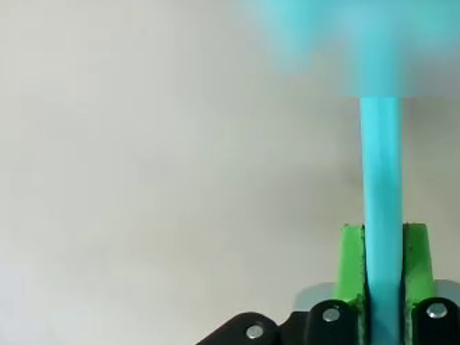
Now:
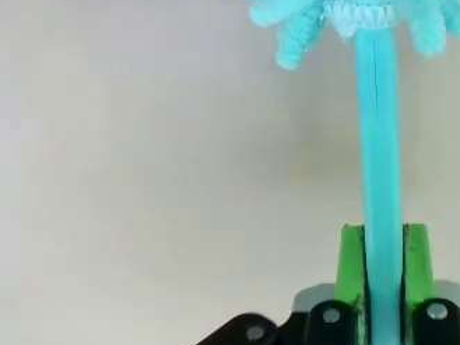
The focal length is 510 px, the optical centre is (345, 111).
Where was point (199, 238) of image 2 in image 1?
out of view
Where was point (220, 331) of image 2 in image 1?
on the gripper
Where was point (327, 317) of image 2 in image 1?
on the gripper
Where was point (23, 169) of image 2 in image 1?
out of view
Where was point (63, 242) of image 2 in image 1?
out of view
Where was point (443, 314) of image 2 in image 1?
on the gripper
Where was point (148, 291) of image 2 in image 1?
out of view
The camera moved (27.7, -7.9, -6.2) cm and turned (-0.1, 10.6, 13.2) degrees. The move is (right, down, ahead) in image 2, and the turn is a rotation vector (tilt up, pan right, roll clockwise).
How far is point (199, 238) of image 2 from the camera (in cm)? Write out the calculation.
In image 1: out of view, so can't triangulate
Depth by eye ≈ 25.9 cm
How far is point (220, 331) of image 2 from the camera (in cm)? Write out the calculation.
In image 1: it moves with the camera, so can't triangulate
Depth by eye ≈ 9.7 cm
